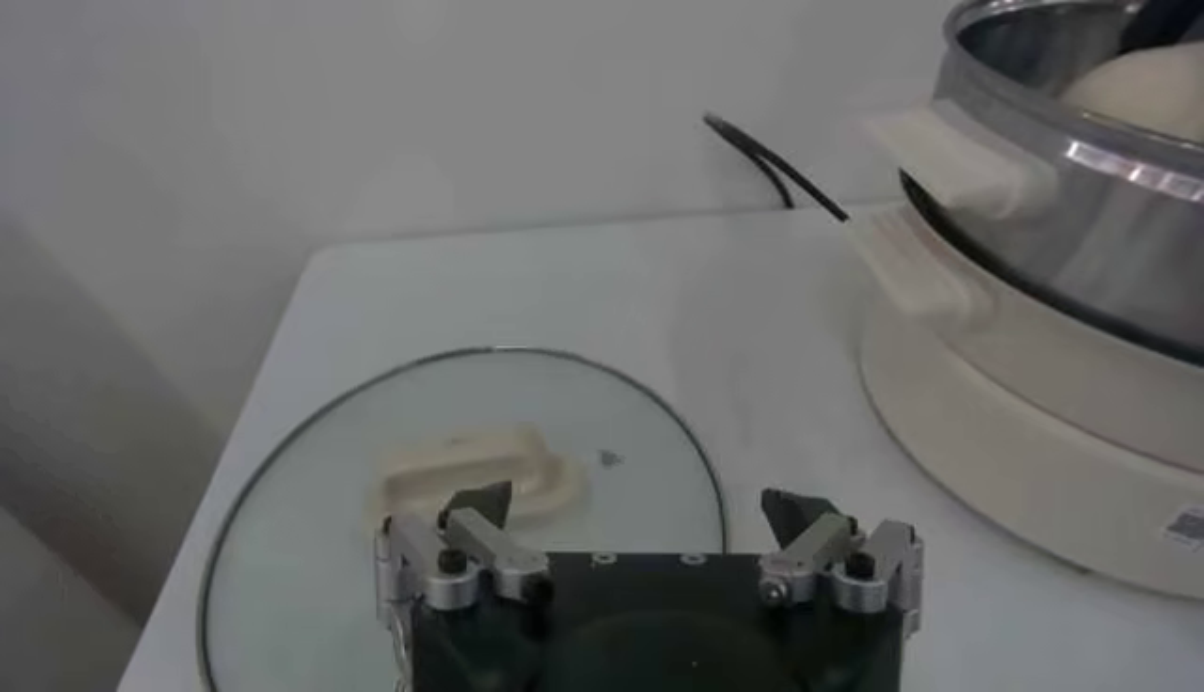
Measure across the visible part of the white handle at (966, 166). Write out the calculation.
True size ≈ 7.9 cm
Opposite edges: (886, 114), (1036, 211)
Apparent size = √((1036 - 886)² + (211 - 114)²) = 179 px
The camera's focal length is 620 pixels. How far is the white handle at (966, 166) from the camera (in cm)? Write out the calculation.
Depth = focal length × true size / apparent size = 620 × 7.9 / 179 = 27.4 cm
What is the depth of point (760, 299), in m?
0.499
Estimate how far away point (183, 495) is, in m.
0.750
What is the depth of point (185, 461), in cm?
71.6
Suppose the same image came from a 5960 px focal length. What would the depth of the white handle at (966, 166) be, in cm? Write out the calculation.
Depth = focal length × true size / apparent size = 5960 × 7.9 / 179 = 263.0 cm
